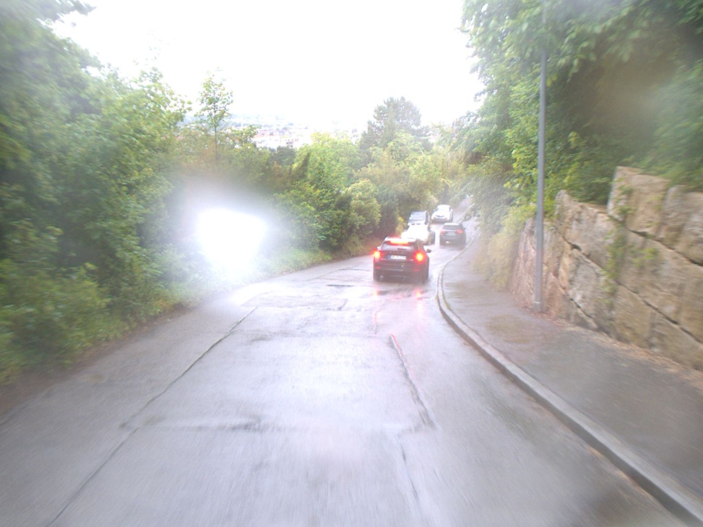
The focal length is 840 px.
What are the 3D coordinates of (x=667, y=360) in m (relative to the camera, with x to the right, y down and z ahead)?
(3.42, 1.00, 9.24)

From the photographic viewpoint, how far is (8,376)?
321 inches

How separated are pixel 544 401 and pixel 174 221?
46.3 ft

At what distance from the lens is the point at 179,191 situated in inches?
811

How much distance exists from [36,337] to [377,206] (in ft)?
148

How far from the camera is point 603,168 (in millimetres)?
13760

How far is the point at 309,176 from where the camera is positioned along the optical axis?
136 feet

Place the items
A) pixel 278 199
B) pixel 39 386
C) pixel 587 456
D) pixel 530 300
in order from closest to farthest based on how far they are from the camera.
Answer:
1. pixel 587 456
2. pixel 39 386
3. pixel 530 300
4. pixel 278 199

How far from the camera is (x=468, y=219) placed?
3151 centimetres

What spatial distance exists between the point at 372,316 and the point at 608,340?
6.80 meters

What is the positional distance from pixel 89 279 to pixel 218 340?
227cm

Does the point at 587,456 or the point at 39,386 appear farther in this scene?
the point at 39,386

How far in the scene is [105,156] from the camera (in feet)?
40.5

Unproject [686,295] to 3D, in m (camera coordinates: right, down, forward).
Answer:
(3.65, 0.33, 9.30)

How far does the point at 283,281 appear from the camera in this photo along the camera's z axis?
2676 centimetres

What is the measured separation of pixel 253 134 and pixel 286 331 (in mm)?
18307

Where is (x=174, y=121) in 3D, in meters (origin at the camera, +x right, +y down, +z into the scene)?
(-3.84, -2.94, 18.21)

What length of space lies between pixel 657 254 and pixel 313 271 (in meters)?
22.8

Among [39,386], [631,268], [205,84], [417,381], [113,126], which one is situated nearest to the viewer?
[39,386]

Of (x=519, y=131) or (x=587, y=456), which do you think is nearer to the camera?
(x=587, y=456)

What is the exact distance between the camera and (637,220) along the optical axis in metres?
11.2

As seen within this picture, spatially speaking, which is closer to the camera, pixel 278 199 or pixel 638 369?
pixel 638 369

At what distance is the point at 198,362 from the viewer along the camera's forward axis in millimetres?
10522
